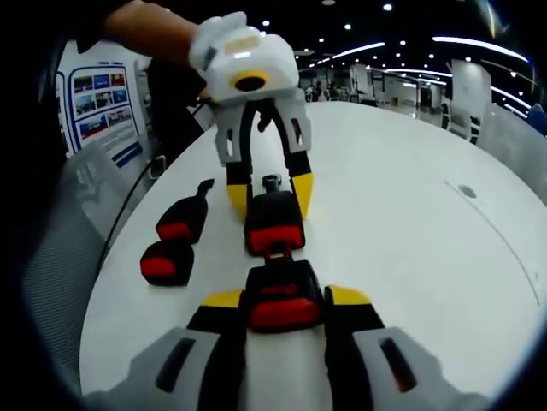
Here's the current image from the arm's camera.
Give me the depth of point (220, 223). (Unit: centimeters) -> 20.7 cm
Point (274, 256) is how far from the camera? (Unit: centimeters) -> 14.0 cm
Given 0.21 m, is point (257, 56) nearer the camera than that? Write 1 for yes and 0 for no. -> 1
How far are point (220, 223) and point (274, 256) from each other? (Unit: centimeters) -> 9.8 cm
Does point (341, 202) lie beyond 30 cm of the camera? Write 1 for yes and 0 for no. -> 0
